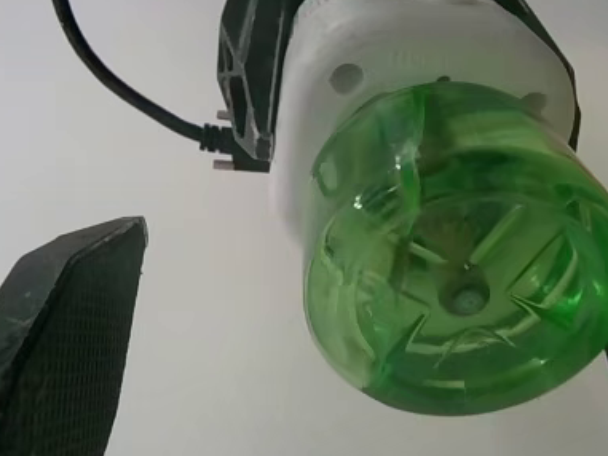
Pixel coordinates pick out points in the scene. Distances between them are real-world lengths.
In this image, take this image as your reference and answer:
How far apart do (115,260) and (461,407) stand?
0.174 feet

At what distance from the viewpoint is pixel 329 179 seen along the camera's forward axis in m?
0.10

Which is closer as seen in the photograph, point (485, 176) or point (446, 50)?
point (485, 176)

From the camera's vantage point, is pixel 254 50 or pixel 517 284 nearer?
pixel 517 284

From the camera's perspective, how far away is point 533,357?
85mm

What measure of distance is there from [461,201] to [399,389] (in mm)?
30

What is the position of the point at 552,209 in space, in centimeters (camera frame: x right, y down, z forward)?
(3.1, -0.2, 7.7)

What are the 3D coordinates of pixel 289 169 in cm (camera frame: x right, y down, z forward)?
(-0.3, -1.1, 11.8)

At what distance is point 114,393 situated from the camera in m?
0.09

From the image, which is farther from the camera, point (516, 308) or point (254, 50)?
point (254, 50)

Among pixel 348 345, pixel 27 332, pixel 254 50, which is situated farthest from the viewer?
pixel 254 50

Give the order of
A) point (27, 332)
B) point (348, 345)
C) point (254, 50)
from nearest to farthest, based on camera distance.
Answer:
point (27, 332) → point (348, 345) → point (254, 50)

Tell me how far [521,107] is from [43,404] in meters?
0.08

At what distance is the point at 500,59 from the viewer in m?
0.11

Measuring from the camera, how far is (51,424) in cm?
6.8

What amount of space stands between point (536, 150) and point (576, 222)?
1.1 centimetres

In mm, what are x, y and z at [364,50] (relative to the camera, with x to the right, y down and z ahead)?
(10, -31, 108)

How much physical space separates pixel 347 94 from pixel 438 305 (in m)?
0.04

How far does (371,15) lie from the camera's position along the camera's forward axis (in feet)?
0.35

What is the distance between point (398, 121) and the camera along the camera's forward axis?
93 mm

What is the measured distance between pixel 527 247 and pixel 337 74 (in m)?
0.05

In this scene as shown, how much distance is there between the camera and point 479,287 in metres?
0.08

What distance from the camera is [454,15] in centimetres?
10.9
